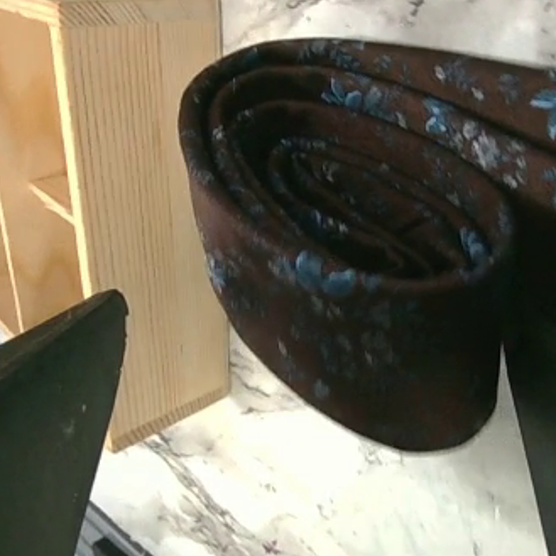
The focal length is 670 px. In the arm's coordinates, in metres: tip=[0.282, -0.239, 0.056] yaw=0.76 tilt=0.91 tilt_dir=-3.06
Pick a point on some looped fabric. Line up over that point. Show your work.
Looped fabric: at (392, 198)
Going straight down, the gripper lands at: (313, 308)
Offset right in the picture: about 0.003 m
Offset up in the picture: about 0.022 m
Picture right, in the arm's axes = (cos(yaw), sin(yaw)) = (cos(0.76), sin(0.76)) = (0.725, 0.689)
Picture up, in the arm's axes = (-sin(yaw), cos(yaw)) = (-0.689, 0.725)
Move = offset right * picture right + offset up * picture up = 0.003 * (0.725, 0.689) + 0.022 * (-0.689, 0.725) = (-0.013, 0.018) m
New position = tip + move = (0.282, -0.239) + (-0.013, 0.018) = (0.269, -0.221) m
Distance to move = sqrt((-0.013)^2 + 0.018^2) = 0.022 m
Lined up before the move (within 0.02 m)? 0.022 >= 0.02, so no
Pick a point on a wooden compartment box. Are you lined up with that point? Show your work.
Wooden compartment box: at (36, 76)
Going straight down, the gripper lands at: (313, 308)
Offset right in the picture: about -0.168 m
Offset up in the picture: about 0.035 m
Picture right, in the arm's axes = (cos(yaw), sin(yaw)) = (cos(0.76), sin(0.76)) = (0.725, 0.689)
Picture up, in the arm's axes = (-sin(yaw), cos(yaw)) = (-0.689, 0.725)
Move = offset right * picture right + offset up * picture up = -0.168 * (0.725, 0.689) + 0.035 * (-0.689, 0.725) = (-0.146, -0.090) m
New position = tip + move = (0.282, -0.239) + (-0.146, -0.090) = (0.136, -0.329) m
Distance to move = sqrt((-0.146)^2 + (-0.090)^2) = 0.172 m
Lined up (within 0.02 m)? 0.172 >= 0.02, so no
